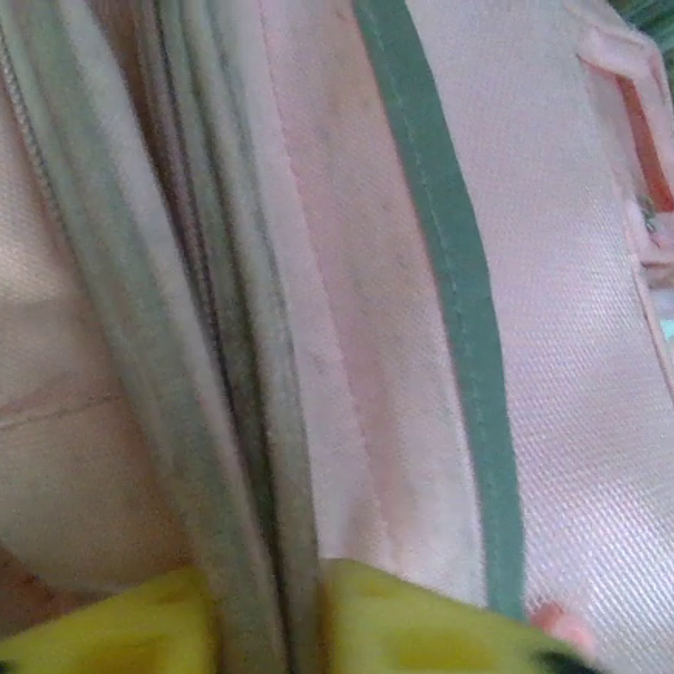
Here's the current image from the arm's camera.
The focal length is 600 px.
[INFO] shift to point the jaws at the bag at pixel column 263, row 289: Left by 0.002 metres; up by 0.045 metres
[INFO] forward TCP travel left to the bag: 0.014 metres
